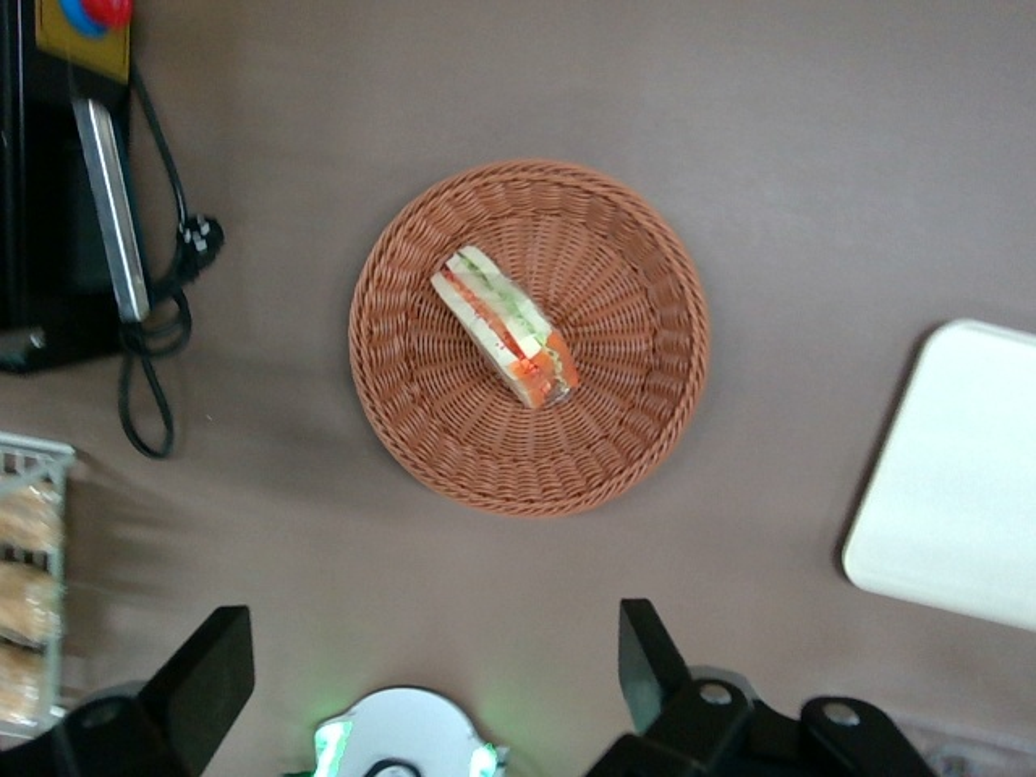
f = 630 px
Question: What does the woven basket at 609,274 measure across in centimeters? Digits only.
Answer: 29.1

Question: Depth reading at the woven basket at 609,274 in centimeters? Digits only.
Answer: 53.6

